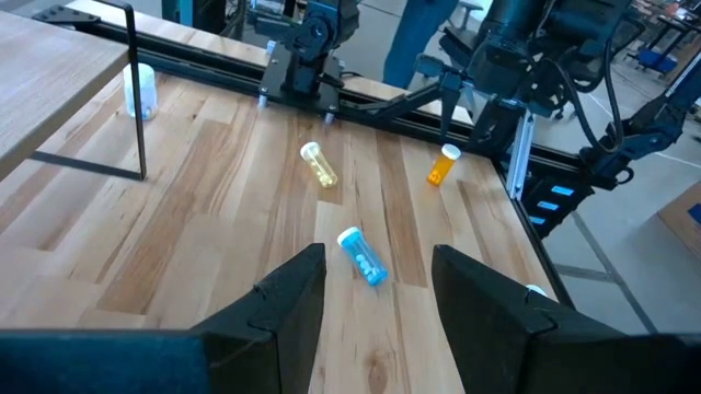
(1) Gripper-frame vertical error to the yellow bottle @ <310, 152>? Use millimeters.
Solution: 46 millimetres down.
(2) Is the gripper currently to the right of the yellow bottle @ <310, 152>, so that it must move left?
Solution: Yes.
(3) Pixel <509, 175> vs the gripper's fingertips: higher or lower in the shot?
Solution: Higher.
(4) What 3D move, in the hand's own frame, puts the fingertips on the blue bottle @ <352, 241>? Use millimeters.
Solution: 12 millimetres left, 118 millimetres down, 251 millimetres forward.
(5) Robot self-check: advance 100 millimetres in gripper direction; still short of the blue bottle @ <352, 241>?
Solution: Yes.
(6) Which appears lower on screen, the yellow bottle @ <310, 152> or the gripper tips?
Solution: The gripper tips.
